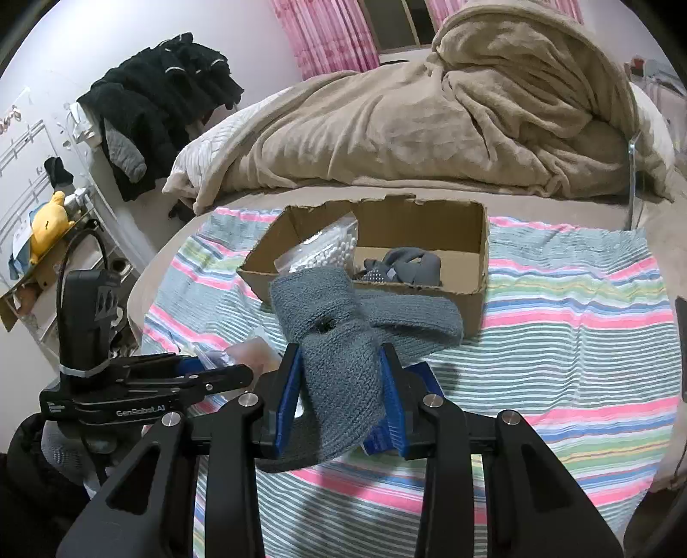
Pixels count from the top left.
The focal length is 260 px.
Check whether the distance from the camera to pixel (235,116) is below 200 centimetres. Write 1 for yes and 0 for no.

1

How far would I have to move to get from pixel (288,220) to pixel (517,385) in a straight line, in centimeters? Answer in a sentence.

Taking depth into account, pixel (288,220) and pixel (517,385) are 33.2 centimetres apart.

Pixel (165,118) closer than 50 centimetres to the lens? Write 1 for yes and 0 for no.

0

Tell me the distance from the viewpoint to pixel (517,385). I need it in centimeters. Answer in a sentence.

Looking through the camera, pixel (517,385) is about 16.8 centimetres away.

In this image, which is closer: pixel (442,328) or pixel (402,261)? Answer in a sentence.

In this photo, of pixel (442,328) and pixel (402,261), the one closer to the camera is pixel (442,328).

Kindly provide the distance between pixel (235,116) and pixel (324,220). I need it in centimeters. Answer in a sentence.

Pixel (235,116) and pixel (324,220) sit about 58.6 centimetres from each other.

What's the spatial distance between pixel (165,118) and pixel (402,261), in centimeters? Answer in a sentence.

Measured in 3D, the distance from pixel (165,118) to pixel (402,261) is 155.7 centimetres.

